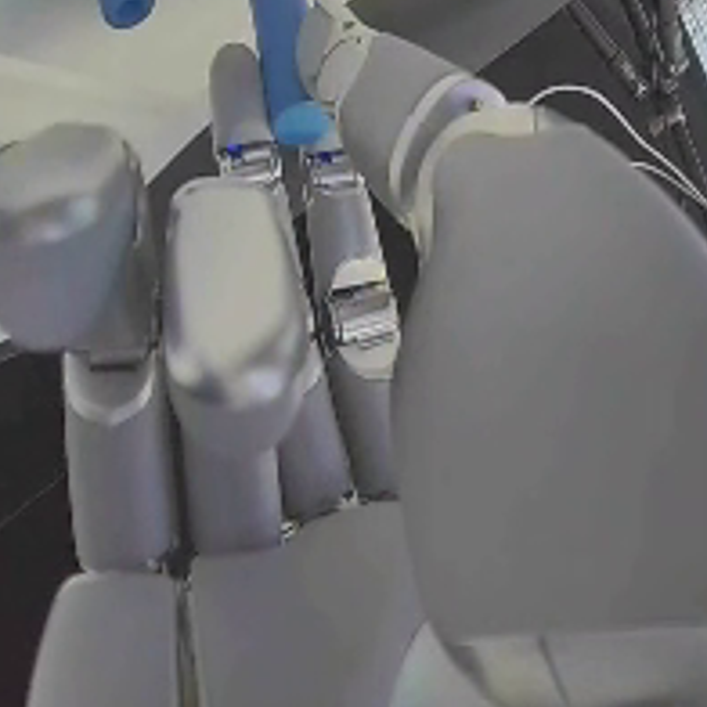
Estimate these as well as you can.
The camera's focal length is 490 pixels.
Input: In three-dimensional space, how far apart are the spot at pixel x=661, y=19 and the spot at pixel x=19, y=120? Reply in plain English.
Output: About 65.8 centimetres.
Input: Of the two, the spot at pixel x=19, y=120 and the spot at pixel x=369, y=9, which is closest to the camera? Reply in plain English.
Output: Should be the spot at pixel x=19, y=120.
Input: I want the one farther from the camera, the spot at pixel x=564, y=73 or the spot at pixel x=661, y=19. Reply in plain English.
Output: That would be the spot at pixel x=564, y=73.
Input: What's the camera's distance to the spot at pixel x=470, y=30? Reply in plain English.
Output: Its depth is about 38.1 centimetres.
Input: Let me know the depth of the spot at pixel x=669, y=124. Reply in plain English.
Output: It's roughly 52.0 centimetres from the lens.
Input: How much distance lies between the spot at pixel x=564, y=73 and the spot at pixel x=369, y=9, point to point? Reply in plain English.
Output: Best guess: 44.6 centimetres.
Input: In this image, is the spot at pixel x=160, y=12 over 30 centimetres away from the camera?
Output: no
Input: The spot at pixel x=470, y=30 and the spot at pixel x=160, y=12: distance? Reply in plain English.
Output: Around 33.1 centimetres, point to point.
